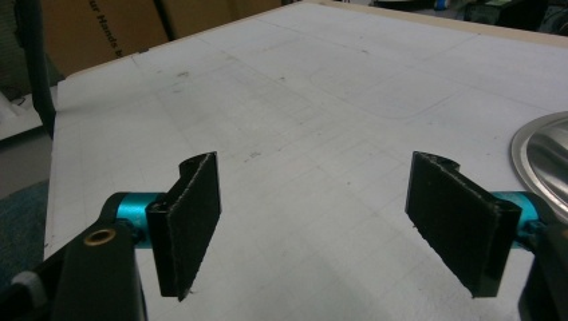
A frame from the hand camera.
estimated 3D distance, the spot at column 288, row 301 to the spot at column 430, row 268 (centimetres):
7.5
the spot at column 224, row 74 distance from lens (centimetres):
39.5
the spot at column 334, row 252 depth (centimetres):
16.6
